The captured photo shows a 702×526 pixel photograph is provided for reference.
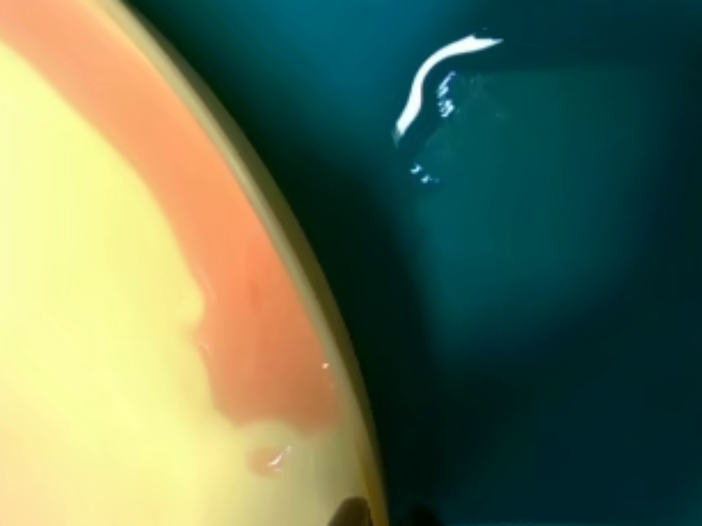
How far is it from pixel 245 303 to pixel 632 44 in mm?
57

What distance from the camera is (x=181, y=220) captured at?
100 mm

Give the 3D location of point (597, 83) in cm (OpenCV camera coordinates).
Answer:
(2.8, -2.0, 8.2)

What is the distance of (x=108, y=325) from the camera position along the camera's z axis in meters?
0.108

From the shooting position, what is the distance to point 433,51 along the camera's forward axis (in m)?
0.086

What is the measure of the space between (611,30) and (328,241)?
1.66 inches

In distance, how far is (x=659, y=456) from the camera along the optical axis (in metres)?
0.092

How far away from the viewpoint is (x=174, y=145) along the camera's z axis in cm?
9.8

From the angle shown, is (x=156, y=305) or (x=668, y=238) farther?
(x=156, y=305)

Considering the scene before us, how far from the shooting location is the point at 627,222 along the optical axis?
85 millimetres

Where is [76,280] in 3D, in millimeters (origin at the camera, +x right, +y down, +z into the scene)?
(-39, 2, 108)

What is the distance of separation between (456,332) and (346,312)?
0.049 feet

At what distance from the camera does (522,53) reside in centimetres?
8.3

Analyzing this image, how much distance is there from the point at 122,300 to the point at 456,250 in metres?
0.048

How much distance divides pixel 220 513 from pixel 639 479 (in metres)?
0.059

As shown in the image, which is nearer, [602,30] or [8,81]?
[602,30]

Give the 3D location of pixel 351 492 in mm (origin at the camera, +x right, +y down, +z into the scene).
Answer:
(0, 32, 102)

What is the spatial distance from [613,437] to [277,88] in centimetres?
6.1

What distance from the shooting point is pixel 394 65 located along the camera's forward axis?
0.290 feet

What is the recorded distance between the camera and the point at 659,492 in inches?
3.66
